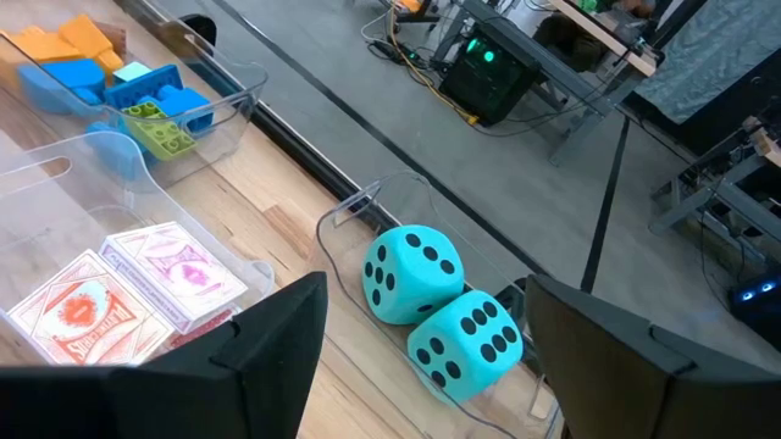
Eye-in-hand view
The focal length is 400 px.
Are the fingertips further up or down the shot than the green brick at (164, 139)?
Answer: down
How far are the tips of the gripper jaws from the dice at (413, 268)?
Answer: about 0.272 meters
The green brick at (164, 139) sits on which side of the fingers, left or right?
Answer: left
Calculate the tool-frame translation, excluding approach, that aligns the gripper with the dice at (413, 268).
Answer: right 0.011 meters and down 0.121 meters
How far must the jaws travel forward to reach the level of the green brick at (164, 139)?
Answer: about 0.288 meters
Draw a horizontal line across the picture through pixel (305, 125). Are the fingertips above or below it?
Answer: below
